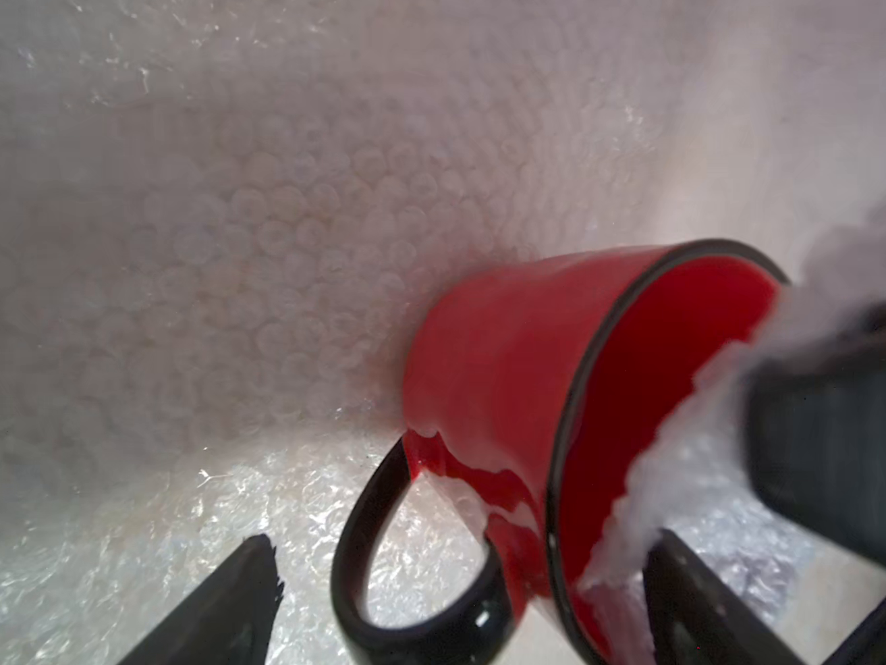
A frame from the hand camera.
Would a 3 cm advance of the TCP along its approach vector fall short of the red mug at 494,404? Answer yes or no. no
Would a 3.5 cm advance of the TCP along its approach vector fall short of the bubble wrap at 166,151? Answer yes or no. yes
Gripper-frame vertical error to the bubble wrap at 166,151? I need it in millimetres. 69 mm up
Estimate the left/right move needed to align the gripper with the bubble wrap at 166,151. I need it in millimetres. 76 mm to the left
